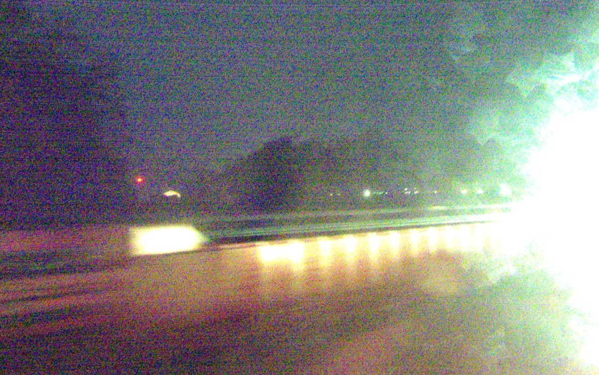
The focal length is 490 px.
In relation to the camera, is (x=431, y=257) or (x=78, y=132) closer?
(x=431, y=257)

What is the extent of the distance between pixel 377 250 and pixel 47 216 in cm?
5000

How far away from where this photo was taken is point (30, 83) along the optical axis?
29.8 meters

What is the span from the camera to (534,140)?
12.4 metres

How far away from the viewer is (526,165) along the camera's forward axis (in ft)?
41.4

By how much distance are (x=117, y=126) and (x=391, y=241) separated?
163ft

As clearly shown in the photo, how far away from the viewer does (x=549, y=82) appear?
12253mm

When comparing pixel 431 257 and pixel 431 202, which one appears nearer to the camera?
pixel 431 257

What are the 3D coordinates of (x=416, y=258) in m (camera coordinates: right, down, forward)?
(1.91, 1.11, 7.92)

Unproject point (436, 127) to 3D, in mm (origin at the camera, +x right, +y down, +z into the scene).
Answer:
(687, -289, 2430)

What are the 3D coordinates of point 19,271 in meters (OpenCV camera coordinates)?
(-3.56, 1.03, 6.27)

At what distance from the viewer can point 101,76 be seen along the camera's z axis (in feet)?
151

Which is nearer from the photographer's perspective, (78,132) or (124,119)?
(78,132)

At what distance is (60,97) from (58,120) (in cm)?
388

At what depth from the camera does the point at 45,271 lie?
650cm

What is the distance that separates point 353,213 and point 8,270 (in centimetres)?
1365

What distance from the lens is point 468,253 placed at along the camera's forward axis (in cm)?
889

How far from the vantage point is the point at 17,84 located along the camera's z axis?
29.9 m

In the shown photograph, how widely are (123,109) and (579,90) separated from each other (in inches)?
1947

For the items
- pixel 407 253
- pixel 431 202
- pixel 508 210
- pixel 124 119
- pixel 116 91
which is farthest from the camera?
pixel 116 91

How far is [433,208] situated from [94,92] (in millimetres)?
35023

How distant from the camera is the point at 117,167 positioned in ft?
157

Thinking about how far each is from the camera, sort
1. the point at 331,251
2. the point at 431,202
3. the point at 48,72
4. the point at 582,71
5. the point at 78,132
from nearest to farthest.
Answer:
the point at 331,251 → the point at 582,71 → the point at 431,202 → the point at 48,72 → the point at 78,132
